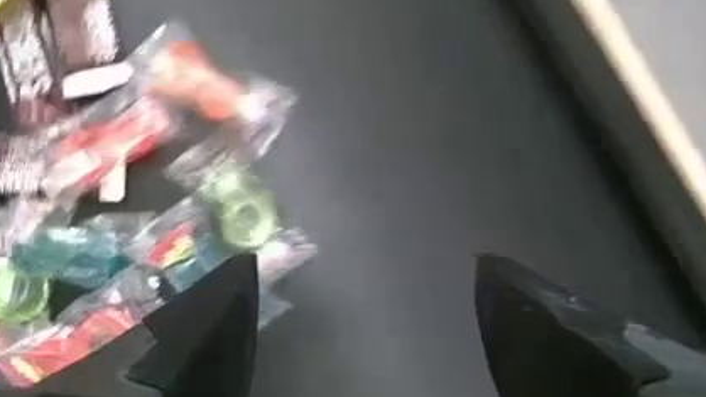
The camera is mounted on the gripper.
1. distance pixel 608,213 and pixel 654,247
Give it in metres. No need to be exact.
0.03 metres
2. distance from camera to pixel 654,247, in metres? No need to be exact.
0.29 metres
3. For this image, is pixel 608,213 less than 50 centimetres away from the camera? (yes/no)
yes
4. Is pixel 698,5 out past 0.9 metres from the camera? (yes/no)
yes
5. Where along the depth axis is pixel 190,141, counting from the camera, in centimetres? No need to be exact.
25 centimetres
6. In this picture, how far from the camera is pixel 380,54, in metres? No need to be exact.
0.28 metres
